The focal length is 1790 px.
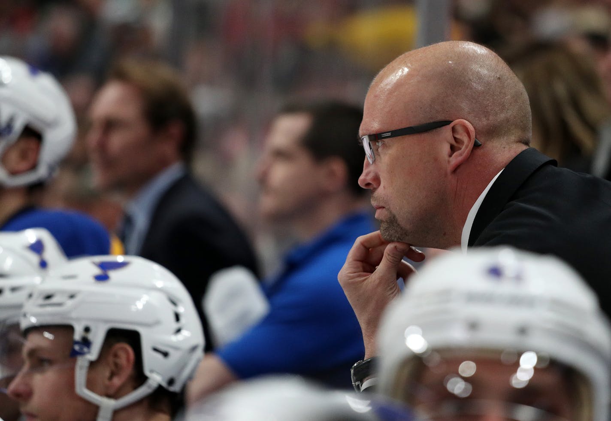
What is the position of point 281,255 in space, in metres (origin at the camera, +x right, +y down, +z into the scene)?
(-0.17, 0.32, 12.64)

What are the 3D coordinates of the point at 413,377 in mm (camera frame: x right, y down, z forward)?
(167, 258, 2781)

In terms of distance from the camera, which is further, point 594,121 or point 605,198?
point 594,121

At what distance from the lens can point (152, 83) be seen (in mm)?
9344

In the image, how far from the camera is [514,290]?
264 cm

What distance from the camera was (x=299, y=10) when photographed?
44.1 ft

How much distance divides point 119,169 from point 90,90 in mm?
6440

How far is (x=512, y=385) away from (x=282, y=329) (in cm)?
474

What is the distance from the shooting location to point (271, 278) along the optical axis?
11617 millimetres

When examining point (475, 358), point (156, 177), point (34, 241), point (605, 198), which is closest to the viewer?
point (475, 358)

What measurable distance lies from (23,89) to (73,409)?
2901 millimetres

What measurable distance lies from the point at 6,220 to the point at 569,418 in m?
4.43

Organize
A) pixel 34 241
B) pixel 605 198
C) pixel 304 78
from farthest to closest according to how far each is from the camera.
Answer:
1. pixel 304 78
2. pixel 34 241
3. pixel 605 198

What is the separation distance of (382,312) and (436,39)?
2.09m

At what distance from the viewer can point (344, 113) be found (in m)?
8.59

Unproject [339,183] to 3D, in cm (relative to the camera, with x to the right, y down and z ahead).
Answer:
(16, -12, 834)

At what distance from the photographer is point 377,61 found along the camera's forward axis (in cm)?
1105

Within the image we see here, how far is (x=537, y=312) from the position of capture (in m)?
2.60

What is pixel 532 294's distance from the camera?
2627 mm

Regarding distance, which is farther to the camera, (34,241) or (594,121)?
(594,121)

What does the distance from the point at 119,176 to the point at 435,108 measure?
15.3 ft

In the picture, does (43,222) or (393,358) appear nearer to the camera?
(393,358)

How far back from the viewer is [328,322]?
718 centimetres
